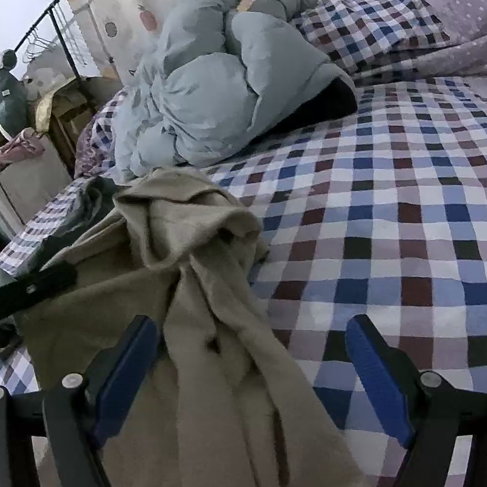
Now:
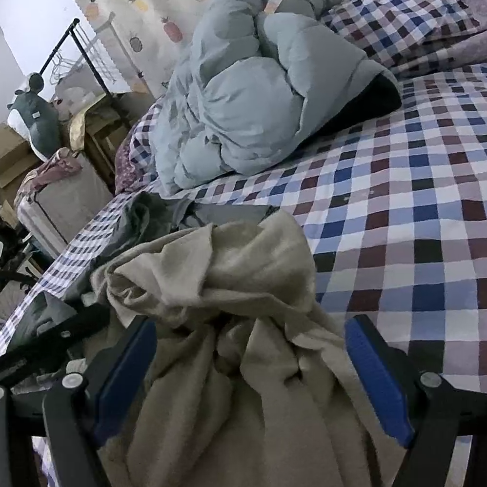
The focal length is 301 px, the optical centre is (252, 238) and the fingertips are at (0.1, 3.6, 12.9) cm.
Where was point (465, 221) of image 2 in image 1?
[399, 222]
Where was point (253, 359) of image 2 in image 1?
[173, 331]
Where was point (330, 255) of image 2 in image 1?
[264, 248]
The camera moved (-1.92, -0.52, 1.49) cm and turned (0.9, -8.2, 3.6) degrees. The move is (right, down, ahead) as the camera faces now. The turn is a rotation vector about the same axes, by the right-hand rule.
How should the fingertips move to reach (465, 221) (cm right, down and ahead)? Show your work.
Match in image 1: (399, 222)
Lens distortion: too large to triangulate
Depth ~ 21.2 cm
Right of the camera ~ 18.5 cm
Down from the camera ~ -1.5 cm
From the fingertips = (right, down, depth) - fingertips = (18.5, -1.5, 21.2) - (0.1, 3.6, 12.9) = (18.4, -5.1, 8.3) cm
Between the fingers? no
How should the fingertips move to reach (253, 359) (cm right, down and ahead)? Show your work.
Match in image 1: (173, 331)
Lens distortion: too large to triangulate
Depth ~ 15.6 cm
Right of the camera ~ 0.0 cm
Down from the camera ~ 6.6 cm
From the fingertips = (right, down, depth) - fingertips = (0.0, 6.6, 15.6) - (0.1, 3.6, 12.9) = (-0.1, 3.0, 2.7) cm
Between the fingers? no
